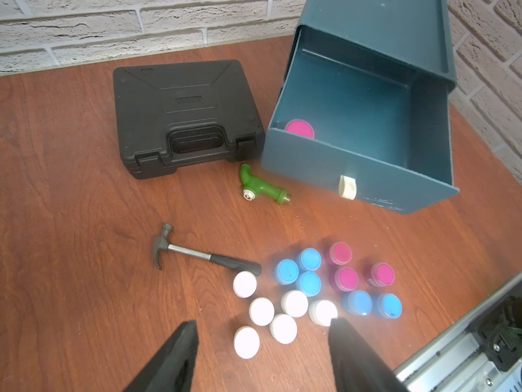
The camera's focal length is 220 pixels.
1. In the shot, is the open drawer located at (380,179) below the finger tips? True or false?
False.
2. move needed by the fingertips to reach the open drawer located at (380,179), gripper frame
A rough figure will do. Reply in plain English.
In gripper coordinates, the offset from the fingertips to the open drawer is 0.11 m right, 0.01 m up and 0.13 m forward.
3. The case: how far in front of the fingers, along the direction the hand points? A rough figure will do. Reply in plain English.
The forward offset of the case from the gripper's fingertips along the approach axis is 0.33 m.
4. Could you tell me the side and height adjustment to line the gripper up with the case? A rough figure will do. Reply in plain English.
Along its own axes, the gripper should go toward the case by 0.13 m left and 0.04 m up.
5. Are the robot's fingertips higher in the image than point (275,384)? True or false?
True.
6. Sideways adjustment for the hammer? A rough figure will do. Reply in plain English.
To be in line with the hammer, the fingertips should slide 0.11 m left.
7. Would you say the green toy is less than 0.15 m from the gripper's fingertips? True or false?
False.
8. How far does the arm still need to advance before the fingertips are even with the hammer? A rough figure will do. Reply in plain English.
Moving straight along its axis, the tool tip reaches the level of the hammer after 0.21 m.
